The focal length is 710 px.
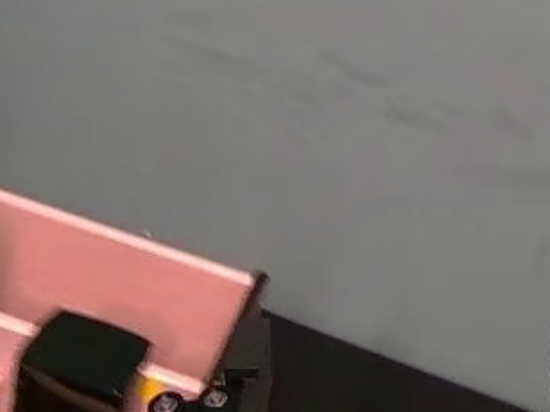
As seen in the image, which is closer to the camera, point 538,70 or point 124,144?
point 538,70

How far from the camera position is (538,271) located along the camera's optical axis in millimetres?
441

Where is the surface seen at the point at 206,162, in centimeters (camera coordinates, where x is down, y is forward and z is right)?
(-3.0, 47.5, -4.3)

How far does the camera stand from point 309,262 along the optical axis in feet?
1.610

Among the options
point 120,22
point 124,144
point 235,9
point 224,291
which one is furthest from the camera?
point 124,144

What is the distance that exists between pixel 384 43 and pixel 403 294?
0.579ft

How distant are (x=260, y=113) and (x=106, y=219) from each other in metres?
0.149

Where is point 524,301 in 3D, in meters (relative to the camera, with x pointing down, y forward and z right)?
(0.063, 0.455, 0.163)

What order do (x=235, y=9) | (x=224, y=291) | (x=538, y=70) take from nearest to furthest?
(x=224, y=291)
(x=538, y=70)
(x=235, y=9)

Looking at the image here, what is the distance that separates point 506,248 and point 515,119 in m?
0.090

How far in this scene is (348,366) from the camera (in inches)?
18.43

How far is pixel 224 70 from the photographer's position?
43.8 centimetres

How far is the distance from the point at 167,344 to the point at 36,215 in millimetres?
81

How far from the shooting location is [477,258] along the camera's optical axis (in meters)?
0.450

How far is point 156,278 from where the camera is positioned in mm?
321

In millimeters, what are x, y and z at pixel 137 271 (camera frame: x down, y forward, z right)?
(27, 321, -58)

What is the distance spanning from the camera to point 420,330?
492 millimetres

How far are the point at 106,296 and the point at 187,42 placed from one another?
17.4 centimetres

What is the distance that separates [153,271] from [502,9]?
0.736ft

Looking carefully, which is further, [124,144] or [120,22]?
[124,144]

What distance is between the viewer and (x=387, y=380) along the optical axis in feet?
1.523

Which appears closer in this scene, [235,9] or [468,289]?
[235,9]

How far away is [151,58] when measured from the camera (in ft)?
1.472
